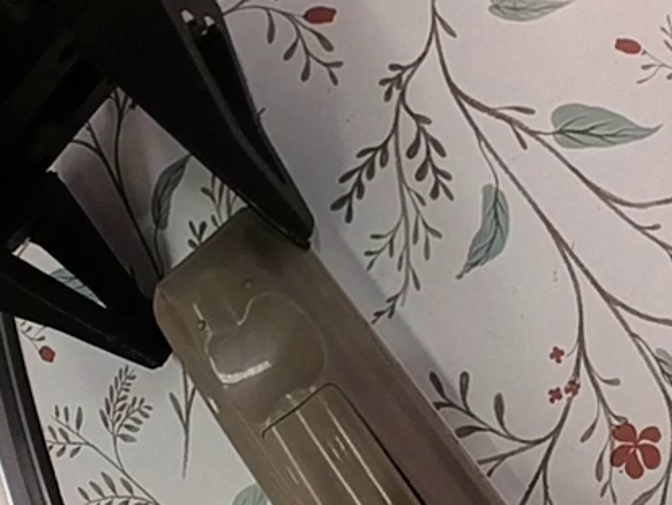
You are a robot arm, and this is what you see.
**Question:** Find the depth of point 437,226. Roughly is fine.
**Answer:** 15 centimeters

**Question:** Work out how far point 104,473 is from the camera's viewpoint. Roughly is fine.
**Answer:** 17 centimeters

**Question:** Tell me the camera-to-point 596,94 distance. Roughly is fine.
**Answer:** 14 centimeters

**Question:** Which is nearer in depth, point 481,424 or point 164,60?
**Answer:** Point 164,60

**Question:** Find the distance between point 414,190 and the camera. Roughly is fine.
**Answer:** 16 centimeters

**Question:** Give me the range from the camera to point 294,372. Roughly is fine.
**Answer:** 13 centimeters

